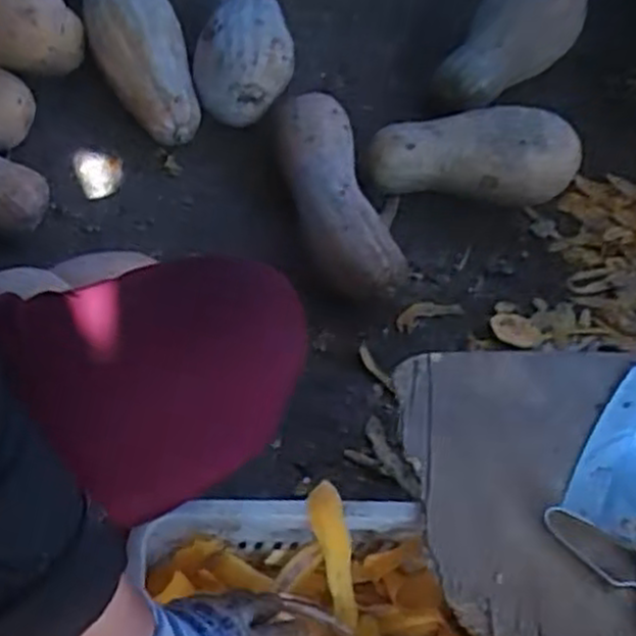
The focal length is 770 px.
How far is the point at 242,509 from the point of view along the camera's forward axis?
0.65m

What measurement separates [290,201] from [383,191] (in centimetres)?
15.3

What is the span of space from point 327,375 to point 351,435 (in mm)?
95

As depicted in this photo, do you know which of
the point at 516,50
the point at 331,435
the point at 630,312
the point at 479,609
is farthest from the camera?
the point at 516,50

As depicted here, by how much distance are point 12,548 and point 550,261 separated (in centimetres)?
100.4

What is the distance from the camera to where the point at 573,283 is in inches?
47.76

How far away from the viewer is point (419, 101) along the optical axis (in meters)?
1.37

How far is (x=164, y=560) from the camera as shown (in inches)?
27.50

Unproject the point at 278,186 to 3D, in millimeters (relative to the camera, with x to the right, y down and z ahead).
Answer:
(-65, -192, 1185)

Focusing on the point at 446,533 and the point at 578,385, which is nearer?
the point at 446,533

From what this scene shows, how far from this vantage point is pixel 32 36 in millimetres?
1163

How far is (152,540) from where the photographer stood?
638 millimetres

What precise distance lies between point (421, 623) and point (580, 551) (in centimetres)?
15.1

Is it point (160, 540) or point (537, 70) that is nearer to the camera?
point (160, 540)

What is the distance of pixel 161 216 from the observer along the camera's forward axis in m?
1.19

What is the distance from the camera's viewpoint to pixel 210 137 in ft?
4.11

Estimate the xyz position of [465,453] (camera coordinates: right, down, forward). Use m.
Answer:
(0.125, 0.121, 0.698)

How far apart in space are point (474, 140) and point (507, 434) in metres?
0.58

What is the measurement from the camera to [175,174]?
1241 mm

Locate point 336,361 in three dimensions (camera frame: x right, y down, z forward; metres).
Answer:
(0.021, 0.063, 1.080)

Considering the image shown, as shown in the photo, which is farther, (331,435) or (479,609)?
(331,435)

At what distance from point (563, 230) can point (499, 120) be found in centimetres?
20.0

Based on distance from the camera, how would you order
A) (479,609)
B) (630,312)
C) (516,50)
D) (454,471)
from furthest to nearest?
(516,50) → (630,312) → (454,471) → (479,609)
